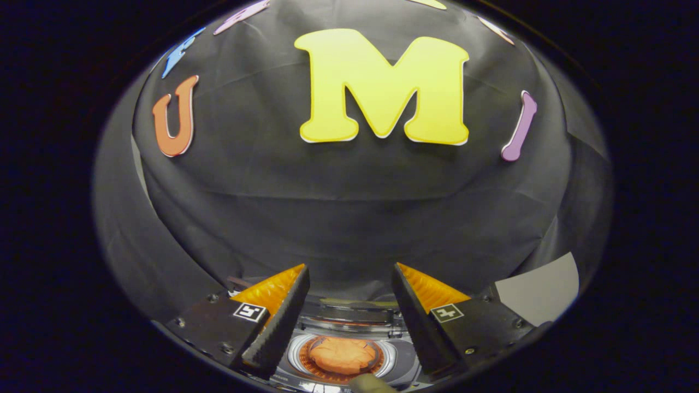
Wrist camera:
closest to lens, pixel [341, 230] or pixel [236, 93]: pixel [236, 93]
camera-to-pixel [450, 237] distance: 535 mm
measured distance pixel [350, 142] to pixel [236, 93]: 314 mm
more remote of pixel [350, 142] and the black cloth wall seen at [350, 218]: the black cloth wall seen at [350, 218]
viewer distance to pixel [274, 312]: 70 mm
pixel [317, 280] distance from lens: 702 mm
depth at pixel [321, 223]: 490 mm
